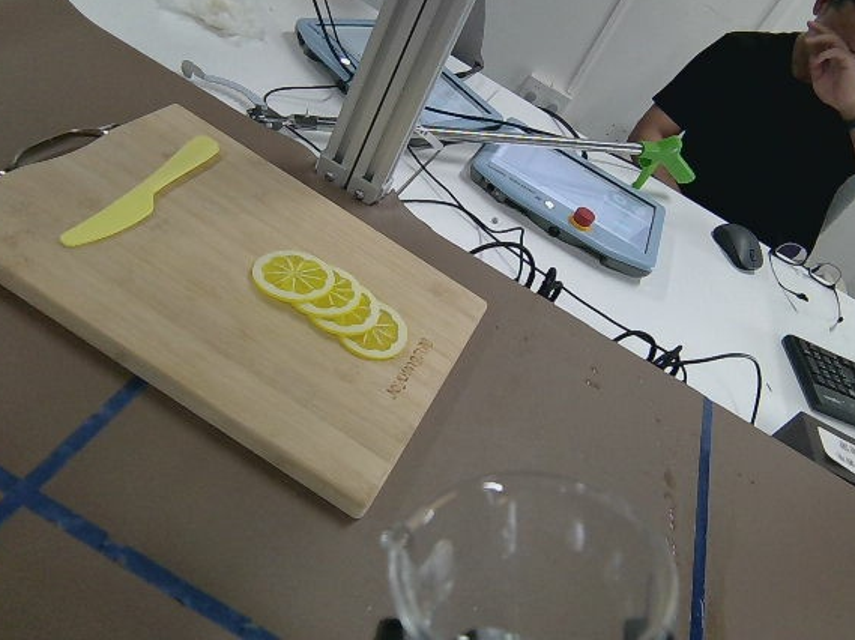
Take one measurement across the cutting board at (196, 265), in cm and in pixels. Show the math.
Real size ≈ 32.4 cm
Endpoints: (40, 164), (423, 412)
Apparent size = √((423 − 40)² + (412 − 164)²) = 456 px
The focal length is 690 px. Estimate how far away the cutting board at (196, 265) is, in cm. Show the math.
Distance = focal length × real size ÷ apparent size = 690 × 32.4 ÷ 456 = 49.0 cm
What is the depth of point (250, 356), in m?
0.453
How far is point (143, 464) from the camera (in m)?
0.390
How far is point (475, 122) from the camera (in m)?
1.062
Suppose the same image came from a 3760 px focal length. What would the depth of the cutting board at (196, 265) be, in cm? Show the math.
Distance = focal length × real size ÷ apparent size = 3760 × 32.4 ÷ 456 = 267.2 cm
